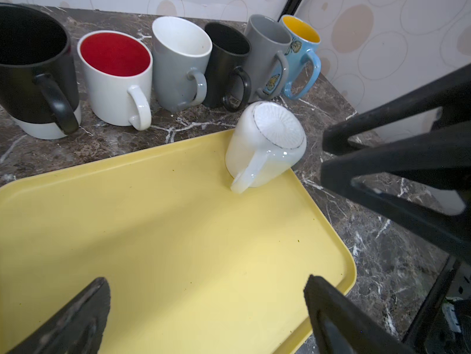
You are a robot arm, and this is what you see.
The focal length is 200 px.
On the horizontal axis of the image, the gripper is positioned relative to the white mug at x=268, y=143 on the left.
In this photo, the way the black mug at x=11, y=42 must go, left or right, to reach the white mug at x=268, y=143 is right.
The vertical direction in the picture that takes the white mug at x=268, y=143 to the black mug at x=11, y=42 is up.
